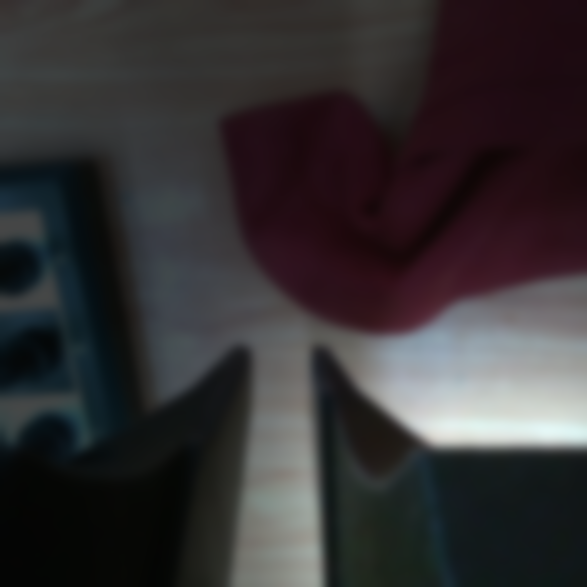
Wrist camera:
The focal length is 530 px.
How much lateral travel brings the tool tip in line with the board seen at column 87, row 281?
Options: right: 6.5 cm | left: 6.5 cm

left: 6.5 cm

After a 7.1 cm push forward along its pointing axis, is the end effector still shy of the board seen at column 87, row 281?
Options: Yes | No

No

